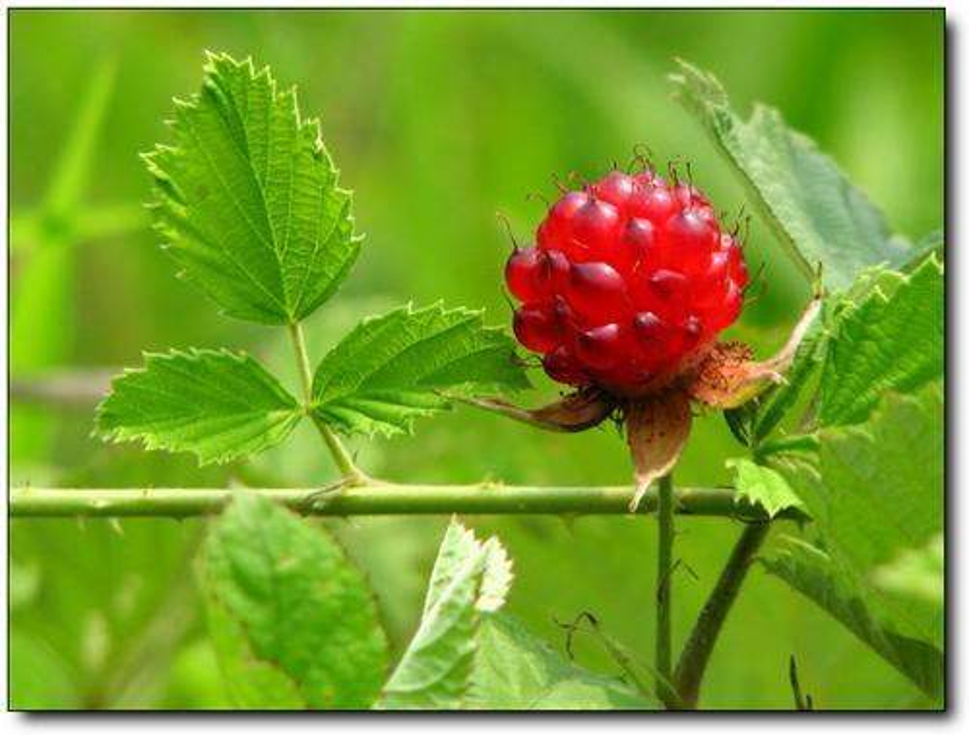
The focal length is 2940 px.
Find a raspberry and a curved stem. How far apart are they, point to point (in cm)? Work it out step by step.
Raspberry: pixel (626, 284), depth ≈ 18.8 cm
Curved stem: pixel (376, 503), depth ≈ 19.6 cm
Offset across the image ≈ 2.2 cm
Depth offset = 19.6 − 18.8 = 0.8 cm
Total distance = √(offset across the image² + depth offset²) = √(2.2² + 0.8²) = 2.3 cm
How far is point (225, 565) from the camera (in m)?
0.168
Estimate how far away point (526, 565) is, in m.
0.246
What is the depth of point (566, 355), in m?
0.189
